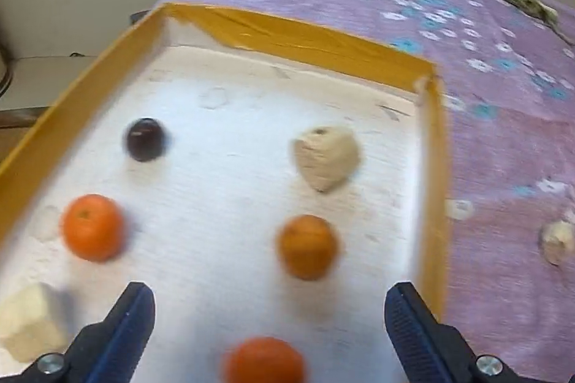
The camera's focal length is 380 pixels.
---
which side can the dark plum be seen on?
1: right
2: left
2
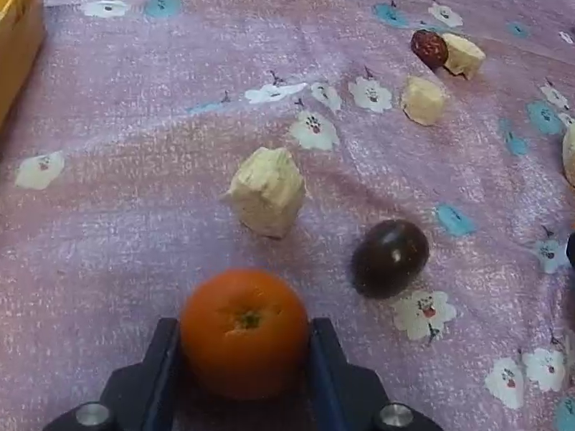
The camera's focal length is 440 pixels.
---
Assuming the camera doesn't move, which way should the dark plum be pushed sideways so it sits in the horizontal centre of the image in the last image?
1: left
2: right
1
